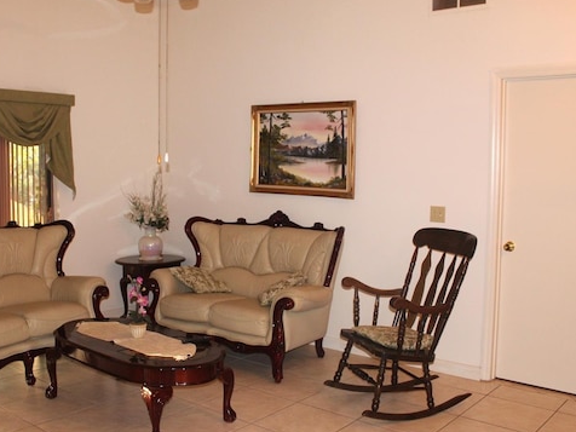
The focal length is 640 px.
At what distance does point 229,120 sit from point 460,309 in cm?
276

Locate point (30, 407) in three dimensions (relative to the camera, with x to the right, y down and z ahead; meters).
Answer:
(-1.62, 1.21, 4.00)

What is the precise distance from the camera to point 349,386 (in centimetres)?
444

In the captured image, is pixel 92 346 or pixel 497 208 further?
pixel 497 208

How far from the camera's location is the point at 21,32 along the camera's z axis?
5.42 meters

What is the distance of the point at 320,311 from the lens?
16.7 feet

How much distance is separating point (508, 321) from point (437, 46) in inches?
82.0

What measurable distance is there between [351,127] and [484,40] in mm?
1209

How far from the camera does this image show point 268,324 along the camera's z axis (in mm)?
4693

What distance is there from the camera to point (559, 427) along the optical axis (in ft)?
13.0

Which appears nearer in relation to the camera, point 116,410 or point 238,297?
point 116,410

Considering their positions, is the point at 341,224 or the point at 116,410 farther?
the point at 341,224

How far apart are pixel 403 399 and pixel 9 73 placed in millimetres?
4102

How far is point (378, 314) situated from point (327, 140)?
4.94ft

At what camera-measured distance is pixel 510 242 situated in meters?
4.69

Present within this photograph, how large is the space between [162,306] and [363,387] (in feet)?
5.80

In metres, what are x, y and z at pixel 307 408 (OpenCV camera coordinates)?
(0.13, 1.23, 4.16)

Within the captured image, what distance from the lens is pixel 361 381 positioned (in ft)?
15.3

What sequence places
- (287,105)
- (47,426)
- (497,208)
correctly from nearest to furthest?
(47,426) < (497,208) < (287,105)

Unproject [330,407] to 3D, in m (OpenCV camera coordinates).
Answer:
(0.28, 1.23, 4.19)

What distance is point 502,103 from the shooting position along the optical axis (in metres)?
4.64

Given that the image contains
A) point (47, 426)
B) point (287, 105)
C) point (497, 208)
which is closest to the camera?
point (47, 426)

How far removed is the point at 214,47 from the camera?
619cm
